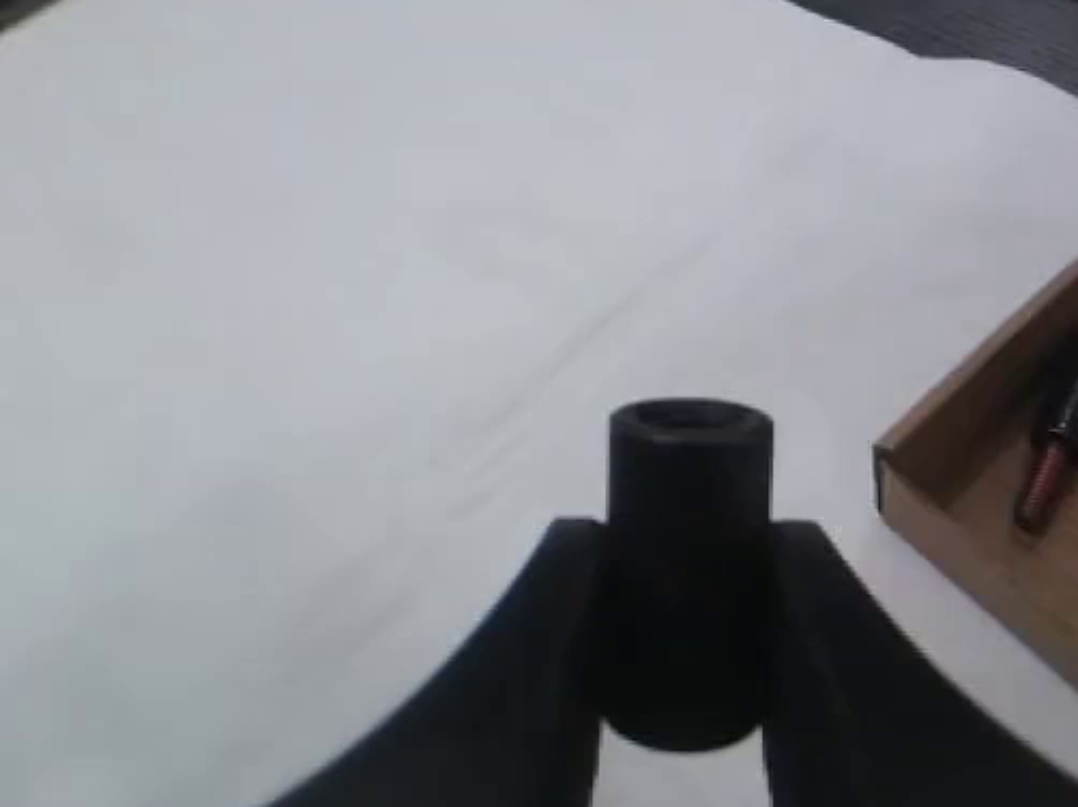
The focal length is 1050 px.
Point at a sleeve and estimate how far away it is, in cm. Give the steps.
Location: (688, 486)
Edge pixels: (679, 752), (690, 398)
Size in pixels = sqrt((690 - 679)**2 + (752 - 398)**2) = 354 px
Actual size ~ 3.7 cm
Distance = focal length * actual size / size in pixels = 1050 * 3.7 / 354 = 11.0 cm
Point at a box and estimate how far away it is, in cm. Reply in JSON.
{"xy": [1008, 494], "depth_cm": 33.2}
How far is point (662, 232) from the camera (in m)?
0.423
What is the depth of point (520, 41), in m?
0.515
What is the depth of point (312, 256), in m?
0.440
